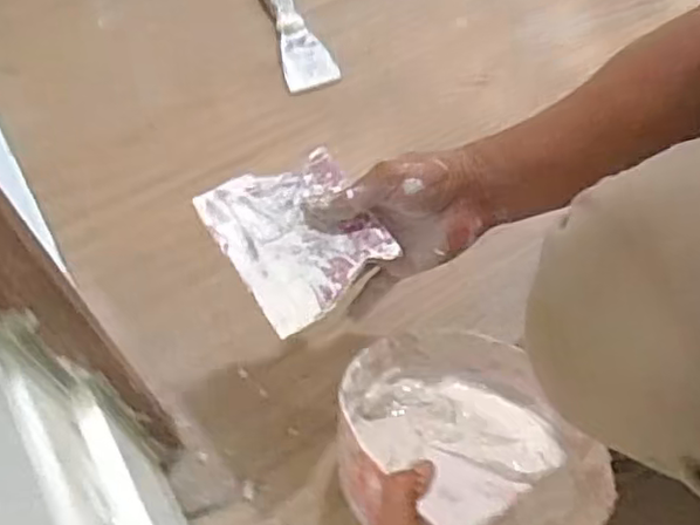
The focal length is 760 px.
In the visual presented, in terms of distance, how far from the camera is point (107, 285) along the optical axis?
0.724 metres

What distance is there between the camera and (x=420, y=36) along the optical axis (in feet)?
2.868

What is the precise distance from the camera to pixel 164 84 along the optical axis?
841mm

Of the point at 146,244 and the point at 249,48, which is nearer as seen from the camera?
the point at 146,244

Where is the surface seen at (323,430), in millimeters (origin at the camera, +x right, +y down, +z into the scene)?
(-21, 141, 656)

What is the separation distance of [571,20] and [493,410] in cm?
50.0

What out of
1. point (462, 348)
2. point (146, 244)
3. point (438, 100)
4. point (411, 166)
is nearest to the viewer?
point (411, 166)

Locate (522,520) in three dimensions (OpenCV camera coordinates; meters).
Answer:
(0.126, 0.186, 0.553)

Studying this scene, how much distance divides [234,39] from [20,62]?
235 mm

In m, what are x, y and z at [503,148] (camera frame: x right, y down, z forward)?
(0.109, -0.081, 0.531)

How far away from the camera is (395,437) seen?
60.3 centimetres

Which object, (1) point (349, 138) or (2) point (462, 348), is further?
(1) point (349, 138)

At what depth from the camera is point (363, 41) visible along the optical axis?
873 mm

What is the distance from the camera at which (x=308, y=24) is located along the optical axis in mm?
868

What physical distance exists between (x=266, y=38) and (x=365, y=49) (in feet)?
0.377

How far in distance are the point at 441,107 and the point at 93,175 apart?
0.376m

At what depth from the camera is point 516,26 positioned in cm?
87.8

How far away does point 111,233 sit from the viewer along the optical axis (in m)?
0.758

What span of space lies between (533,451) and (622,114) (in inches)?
10.71

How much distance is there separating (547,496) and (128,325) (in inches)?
15.15

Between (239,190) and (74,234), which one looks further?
(74,234)

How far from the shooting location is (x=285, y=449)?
648 mm

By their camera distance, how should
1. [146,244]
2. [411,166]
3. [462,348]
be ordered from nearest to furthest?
[411,166] → [462,348] → [146,244]
